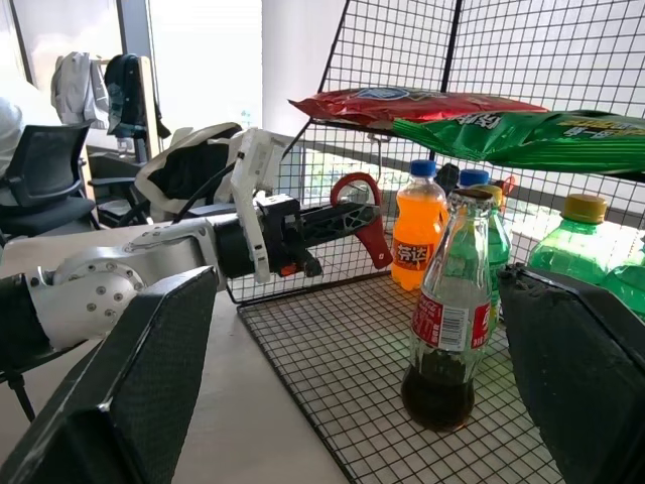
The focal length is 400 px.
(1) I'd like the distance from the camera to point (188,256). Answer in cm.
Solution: 28.8
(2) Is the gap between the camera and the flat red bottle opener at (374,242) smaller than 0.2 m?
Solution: Nope
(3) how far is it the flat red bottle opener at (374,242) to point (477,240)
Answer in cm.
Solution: 11.3
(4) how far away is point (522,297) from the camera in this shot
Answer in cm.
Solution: 8.7
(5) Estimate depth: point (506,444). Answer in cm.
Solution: 27.8
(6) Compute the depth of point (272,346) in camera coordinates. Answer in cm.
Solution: 37.2
